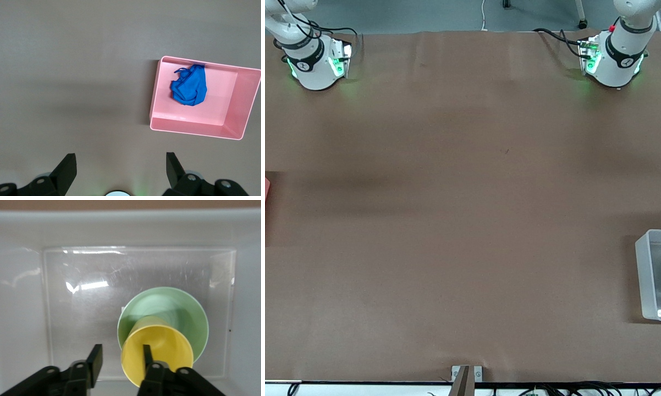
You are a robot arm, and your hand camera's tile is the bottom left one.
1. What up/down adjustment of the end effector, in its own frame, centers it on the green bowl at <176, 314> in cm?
Up by 3.1cm
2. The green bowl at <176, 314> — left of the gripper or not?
Nope
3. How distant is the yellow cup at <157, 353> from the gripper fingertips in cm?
8.7cm
